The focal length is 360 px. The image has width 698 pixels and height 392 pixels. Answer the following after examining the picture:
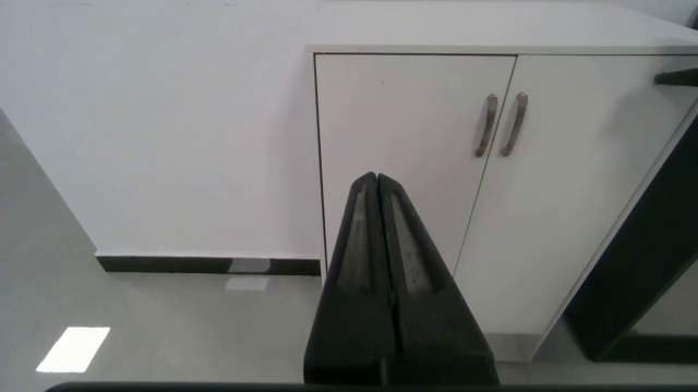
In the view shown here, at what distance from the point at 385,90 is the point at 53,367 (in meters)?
0.91

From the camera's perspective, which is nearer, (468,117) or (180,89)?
(468,117)

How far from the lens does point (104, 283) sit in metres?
0.93

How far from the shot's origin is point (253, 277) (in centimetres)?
95.7

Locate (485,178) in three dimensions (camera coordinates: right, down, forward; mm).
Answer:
(189, -32, 493)

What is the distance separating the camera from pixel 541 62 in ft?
1.29

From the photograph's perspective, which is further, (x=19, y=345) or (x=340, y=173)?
(x=19, y=345)

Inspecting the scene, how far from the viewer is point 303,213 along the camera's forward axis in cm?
82.9

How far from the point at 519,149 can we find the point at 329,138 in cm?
24.7

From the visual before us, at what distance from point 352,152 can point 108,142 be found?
51.7 cm

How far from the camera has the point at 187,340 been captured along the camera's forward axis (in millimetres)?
818

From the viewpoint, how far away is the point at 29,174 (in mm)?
1203

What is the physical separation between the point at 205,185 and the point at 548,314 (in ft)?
2.45

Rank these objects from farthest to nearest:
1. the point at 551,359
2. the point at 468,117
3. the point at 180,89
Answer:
1. the point at 551,359
2. the point at 180,89
3. the point at 468,117

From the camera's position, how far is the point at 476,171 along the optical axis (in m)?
0.49

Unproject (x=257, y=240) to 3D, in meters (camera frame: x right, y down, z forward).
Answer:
(-0.227, 0.096, 0.888)

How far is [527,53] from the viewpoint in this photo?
390mm
